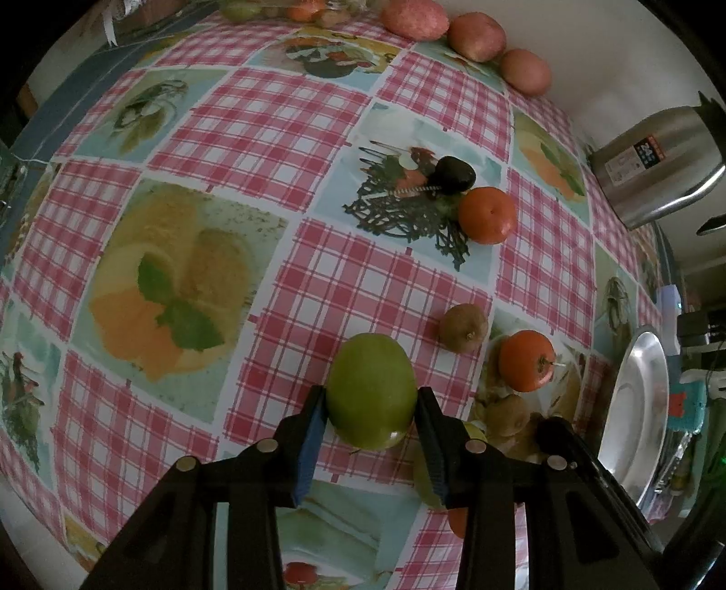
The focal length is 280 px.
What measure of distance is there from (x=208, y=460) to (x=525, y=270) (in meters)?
0.230

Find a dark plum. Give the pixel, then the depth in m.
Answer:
[451, 174], 0.152 m

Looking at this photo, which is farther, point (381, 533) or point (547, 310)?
point (547, 310)

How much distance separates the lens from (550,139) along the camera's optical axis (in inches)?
8.57

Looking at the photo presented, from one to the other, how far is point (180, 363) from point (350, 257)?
10.5 cm

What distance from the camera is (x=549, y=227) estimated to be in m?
0.189

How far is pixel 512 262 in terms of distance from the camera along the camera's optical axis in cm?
17.2

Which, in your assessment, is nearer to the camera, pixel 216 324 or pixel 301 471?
pixel 301 471

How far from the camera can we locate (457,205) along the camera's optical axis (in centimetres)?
16.7

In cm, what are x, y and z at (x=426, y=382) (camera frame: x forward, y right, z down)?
(14.6, 3.2, 3.4)

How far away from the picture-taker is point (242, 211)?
134 mm

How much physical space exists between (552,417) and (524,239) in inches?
5.15

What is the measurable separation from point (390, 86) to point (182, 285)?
21.6 cm

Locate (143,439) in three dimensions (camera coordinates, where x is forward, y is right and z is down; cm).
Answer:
(10.3, -12.0, 6.4)

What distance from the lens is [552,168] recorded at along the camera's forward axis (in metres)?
0.205

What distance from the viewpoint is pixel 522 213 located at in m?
0.182

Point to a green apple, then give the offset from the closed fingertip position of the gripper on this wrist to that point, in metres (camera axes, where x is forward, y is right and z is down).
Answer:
(371, 390), offset (-0.032, 0.002, -0.009)

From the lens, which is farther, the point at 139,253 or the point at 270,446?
the point at 139,253

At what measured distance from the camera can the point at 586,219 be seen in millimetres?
209
